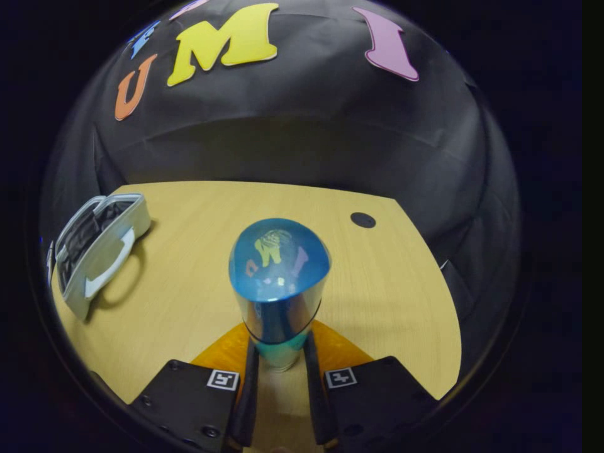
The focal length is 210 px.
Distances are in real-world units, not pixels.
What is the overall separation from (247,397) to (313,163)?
0.577 metres

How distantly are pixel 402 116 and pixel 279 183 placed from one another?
1.406 feet

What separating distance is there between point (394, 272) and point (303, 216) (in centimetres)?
20.9

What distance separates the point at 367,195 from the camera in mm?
528

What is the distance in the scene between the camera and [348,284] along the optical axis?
10.42 inches

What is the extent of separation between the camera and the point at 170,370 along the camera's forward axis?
0.184 feet

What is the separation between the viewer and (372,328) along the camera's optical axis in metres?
0.206

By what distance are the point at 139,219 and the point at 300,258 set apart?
1.213 ft

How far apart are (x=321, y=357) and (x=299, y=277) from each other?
65 mm

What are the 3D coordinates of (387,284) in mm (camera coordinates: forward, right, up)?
(270, 125, -90)

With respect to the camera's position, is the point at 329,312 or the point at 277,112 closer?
the point at 329,312

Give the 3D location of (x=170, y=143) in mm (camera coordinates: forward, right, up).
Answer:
(518, -405, 318)

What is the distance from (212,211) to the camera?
406 millimetres

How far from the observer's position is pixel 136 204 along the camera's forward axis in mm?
278

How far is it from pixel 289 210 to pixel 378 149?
32.4 cm

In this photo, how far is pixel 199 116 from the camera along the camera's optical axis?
0.462m

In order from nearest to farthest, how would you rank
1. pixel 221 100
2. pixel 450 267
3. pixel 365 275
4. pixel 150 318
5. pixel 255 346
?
pixel 255 346, pixel 150 318, pixel 365 275, pixel 221 100, pixel 450 267

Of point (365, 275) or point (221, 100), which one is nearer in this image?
point (365, 275)

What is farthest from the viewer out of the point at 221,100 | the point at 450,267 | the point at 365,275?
the point at 450,267

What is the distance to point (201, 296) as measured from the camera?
222 millimetres

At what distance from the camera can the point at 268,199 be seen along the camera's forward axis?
0.463 meters

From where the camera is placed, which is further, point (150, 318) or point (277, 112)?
point (277, 112)

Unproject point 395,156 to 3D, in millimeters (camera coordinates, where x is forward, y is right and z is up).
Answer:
(515, 267, 226)
